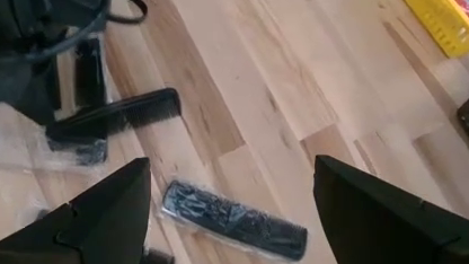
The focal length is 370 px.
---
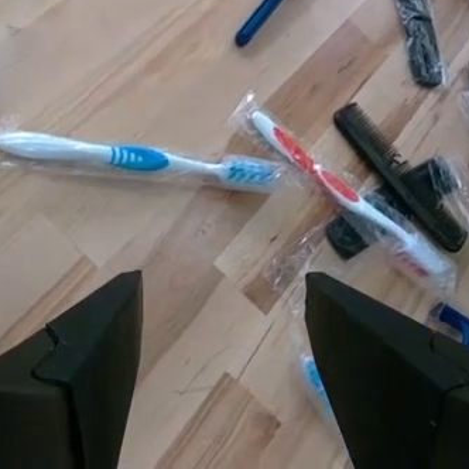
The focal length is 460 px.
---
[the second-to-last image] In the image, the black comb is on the left.
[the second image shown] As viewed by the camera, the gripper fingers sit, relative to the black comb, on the left.
